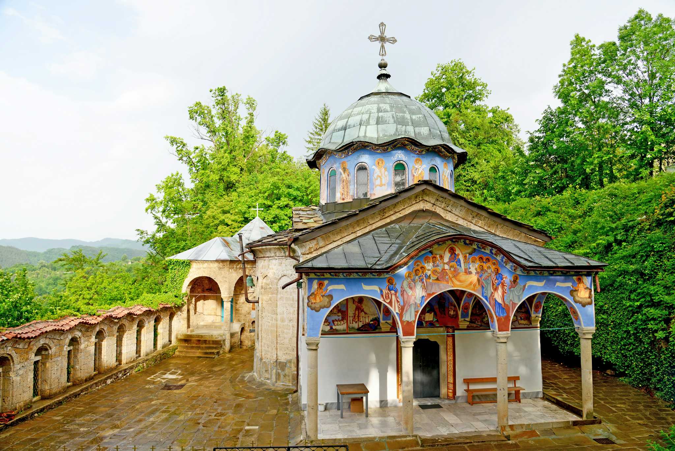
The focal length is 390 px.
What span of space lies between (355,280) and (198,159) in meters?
26.0

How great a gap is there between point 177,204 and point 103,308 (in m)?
15.1

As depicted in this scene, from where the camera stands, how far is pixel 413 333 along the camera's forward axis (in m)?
8.52

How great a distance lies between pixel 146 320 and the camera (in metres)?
15.5

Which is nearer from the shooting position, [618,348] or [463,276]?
[463,276]

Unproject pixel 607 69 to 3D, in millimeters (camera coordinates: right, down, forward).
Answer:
(12748, -7373, 18297)

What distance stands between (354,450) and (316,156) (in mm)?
9282

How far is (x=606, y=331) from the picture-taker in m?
12.0

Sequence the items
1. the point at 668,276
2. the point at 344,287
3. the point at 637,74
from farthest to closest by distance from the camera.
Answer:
the point at 637,74
the point at 668,276
the point at 344,287

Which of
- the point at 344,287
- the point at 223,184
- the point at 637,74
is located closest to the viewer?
the point at 344,287

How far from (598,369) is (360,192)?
33.5 ft

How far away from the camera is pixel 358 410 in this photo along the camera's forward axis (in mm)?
9820

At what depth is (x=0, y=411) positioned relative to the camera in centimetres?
911

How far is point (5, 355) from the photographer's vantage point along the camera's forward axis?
909cm

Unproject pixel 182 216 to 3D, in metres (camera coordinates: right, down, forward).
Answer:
(-11.29, -0.62, 28.22)

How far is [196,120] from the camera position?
107ft

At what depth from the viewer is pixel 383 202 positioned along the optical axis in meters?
10.1

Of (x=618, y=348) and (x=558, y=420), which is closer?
(x=558, y=420)

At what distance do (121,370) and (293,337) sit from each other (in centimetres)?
626

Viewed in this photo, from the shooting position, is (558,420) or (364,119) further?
(364,119)

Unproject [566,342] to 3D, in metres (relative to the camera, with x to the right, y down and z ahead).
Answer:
(8.20, 4.21, 13.91)

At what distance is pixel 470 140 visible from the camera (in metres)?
26.8

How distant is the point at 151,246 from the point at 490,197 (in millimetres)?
23722
